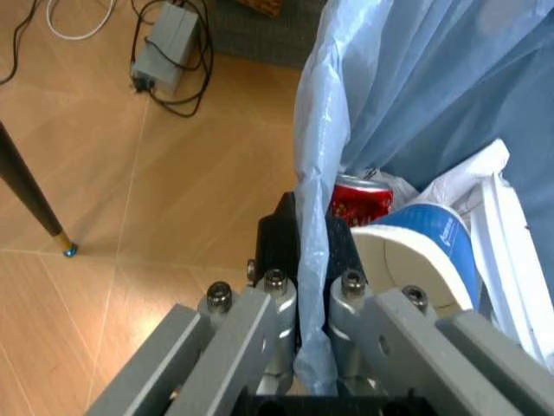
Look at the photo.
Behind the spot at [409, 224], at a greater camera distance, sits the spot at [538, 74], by 29 millimetres.
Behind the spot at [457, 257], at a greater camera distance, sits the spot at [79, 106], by 759 millimetres.
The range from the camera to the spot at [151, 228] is 806 millimetres.
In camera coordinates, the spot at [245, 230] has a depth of 847 millimetres.
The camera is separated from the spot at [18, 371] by 655 millimetres.
